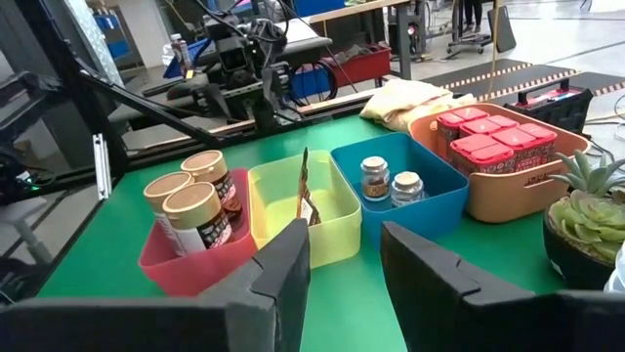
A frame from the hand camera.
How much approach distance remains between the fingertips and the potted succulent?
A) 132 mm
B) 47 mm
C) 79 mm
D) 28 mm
A
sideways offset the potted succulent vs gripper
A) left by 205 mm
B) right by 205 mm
B
